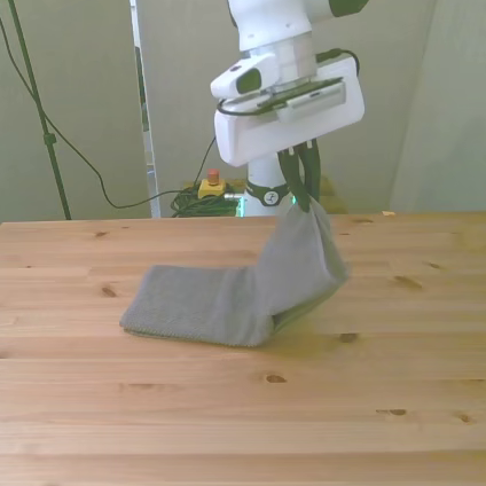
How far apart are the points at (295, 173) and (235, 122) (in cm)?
11.6
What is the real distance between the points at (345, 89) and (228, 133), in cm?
16.7
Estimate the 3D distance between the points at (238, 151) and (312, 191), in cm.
12.8
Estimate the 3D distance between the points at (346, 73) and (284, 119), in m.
0.10
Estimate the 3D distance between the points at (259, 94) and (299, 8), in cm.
9.9
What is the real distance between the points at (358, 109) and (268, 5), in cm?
18.3
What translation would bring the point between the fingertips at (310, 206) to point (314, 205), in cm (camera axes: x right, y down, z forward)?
0.4, 0.0, -1.1
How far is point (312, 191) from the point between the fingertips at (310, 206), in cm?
2.7
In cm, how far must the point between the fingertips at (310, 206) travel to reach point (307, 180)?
4.1
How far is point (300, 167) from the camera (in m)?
0.59
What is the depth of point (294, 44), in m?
0.50
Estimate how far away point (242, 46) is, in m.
0.53
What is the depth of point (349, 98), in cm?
57.6
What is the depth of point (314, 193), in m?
0.61
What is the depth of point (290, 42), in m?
0.50
